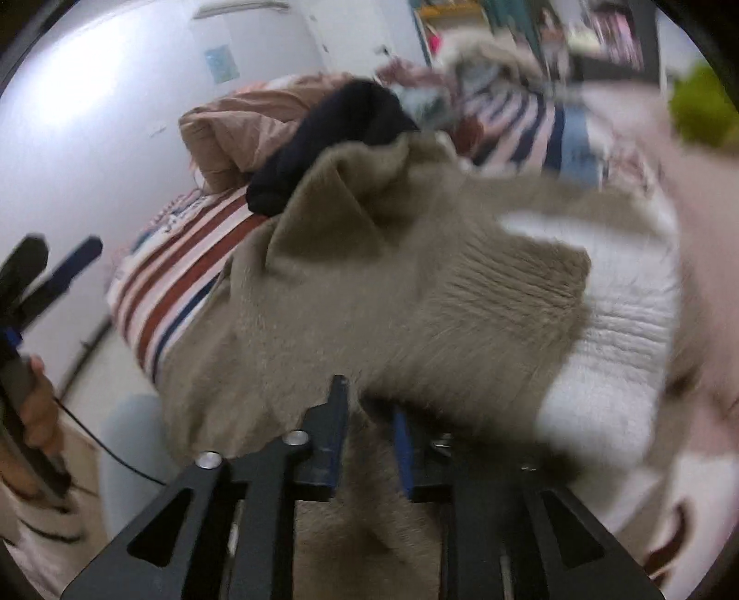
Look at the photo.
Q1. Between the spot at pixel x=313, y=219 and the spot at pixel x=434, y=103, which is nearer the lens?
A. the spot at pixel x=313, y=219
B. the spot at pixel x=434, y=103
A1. A

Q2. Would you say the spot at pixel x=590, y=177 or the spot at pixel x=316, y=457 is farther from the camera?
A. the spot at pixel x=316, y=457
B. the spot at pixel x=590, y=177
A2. B

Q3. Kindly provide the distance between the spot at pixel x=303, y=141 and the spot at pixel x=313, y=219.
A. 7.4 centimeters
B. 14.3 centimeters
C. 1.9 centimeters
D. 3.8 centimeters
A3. B

